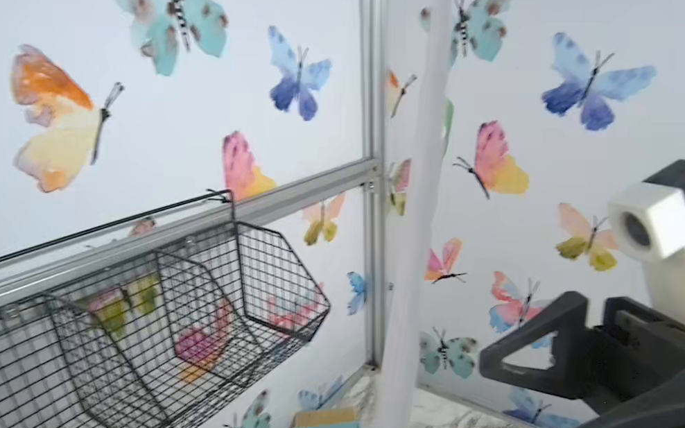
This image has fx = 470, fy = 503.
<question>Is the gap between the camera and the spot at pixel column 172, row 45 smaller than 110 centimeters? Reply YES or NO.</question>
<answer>YES</answer>
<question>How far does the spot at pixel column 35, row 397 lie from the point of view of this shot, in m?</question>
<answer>Approximately 0.431 meters.</answer>
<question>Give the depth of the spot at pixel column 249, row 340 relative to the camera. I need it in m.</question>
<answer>Maybe 0.641 meters.</answer>
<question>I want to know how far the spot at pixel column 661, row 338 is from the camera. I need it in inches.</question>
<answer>Approximately 8.6 inches.</answer>
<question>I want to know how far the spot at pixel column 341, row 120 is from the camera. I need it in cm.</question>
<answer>Its depth is about 80.3 centimeters.</answer>
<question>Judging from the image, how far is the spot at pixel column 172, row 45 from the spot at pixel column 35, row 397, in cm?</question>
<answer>About 35.6 centimeters.</answer>
